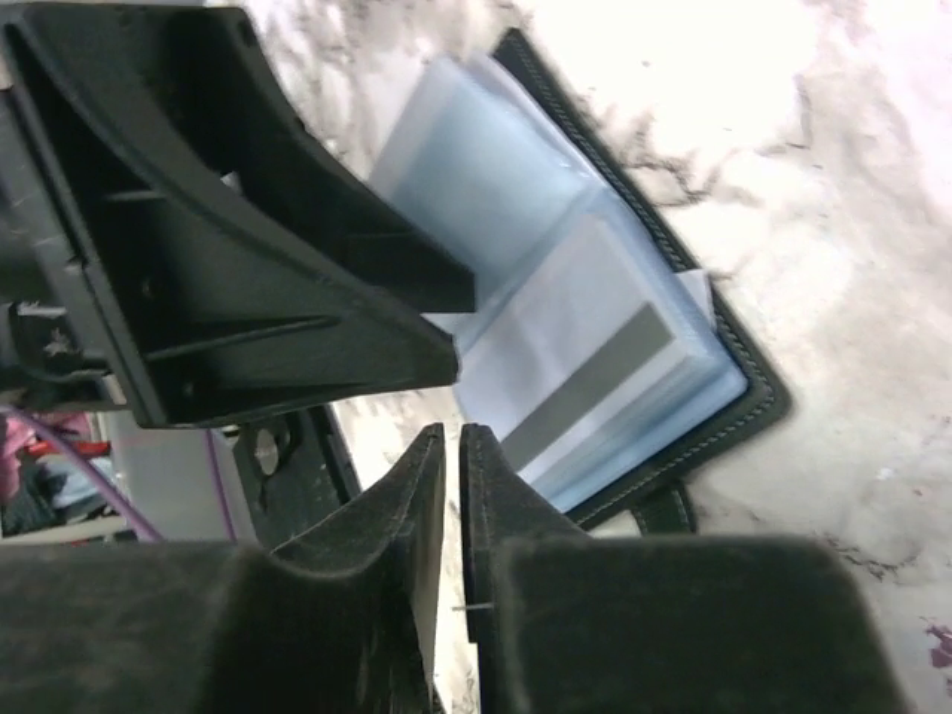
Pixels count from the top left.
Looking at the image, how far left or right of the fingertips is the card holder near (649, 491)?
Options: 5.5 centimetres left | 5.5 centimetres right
5.5 centimetres right
